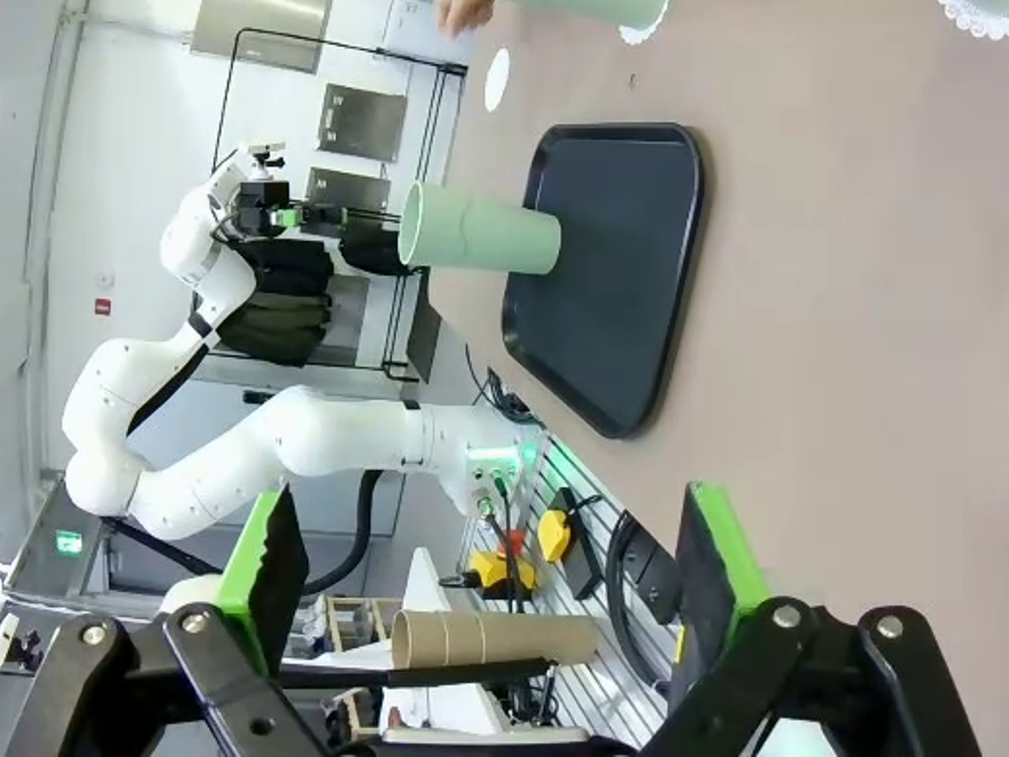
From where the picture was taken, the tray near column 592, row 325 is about sixty-five centimetres away.
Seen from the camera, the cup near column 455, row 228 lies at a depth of sixty-eight centimetres.
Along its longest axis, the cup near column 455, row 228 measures seventeen centimetres.
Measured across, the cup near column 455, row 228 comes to seven centimetres.
